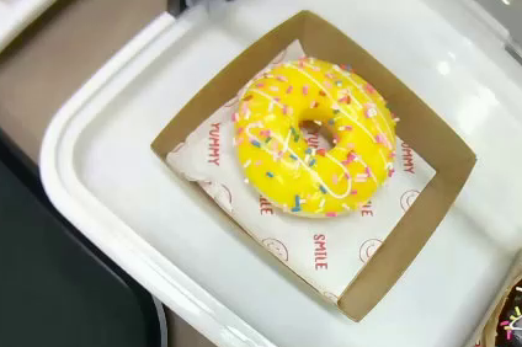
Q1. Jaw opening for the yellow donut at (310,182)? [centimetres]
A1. I'd estimate 9 cm.

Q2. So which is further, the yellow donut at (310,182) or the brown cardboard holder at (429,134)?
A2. That's the brown cardboard holder.

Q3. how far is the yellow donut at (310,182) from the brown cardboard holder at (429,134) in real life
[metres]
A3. Straight line: 0.09 m.

